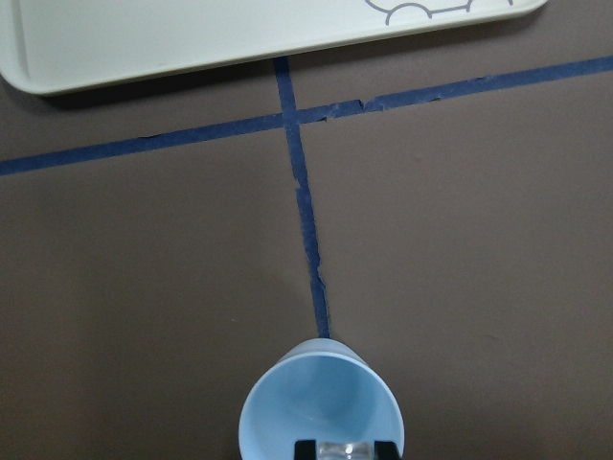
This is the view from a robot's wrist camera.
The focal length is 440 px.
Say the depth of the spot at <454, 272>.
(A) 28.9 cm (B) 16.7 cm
(A)
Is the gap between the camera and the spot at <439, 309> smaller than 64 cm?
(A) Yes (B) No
(A)
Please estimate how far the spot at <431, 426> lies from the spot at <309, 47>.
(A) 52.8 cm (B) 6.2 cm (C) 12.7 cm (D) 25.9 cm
(D)
